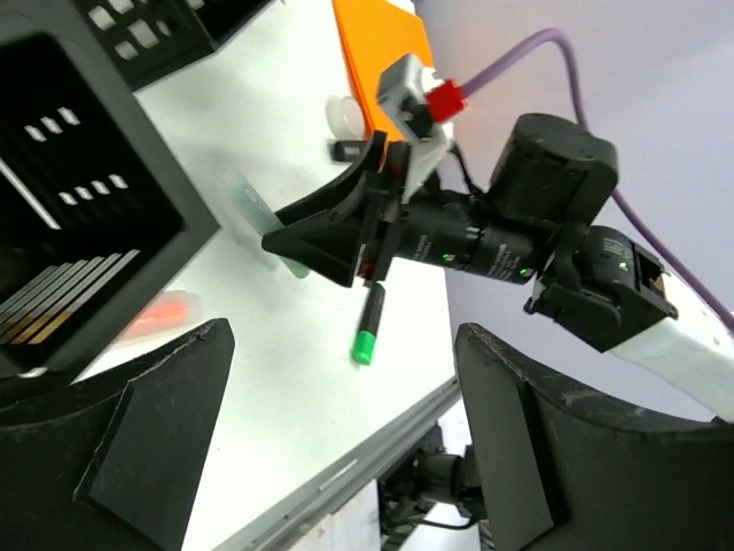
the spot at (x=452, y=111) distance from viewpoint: 10 inches
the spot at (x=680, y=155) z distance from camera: 27 inches
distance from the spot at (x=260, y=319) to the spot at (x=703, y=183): 27 inches
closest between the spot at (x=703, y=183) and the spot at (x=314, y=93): The spot at (x=314, y=93)
